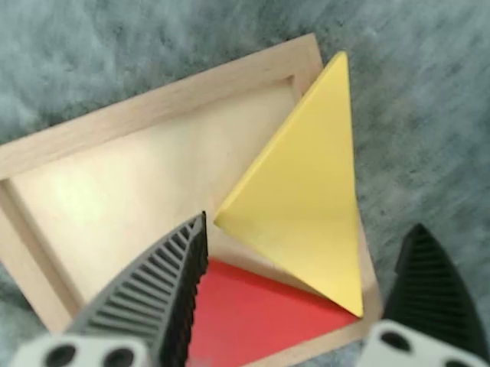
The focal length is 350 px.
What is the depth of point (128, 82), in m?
0.096
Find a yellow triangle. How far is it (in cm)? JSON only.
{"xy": [306, 183], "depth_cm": 10.3}
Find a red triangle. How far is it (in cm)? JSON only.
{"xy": [260, 321], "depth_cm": 12.0}
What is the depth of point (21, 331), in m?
0.129
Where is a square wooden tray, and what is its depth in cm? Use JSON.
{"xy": [115, 122], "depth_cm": 9.7}
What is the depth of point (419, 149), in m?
0.107
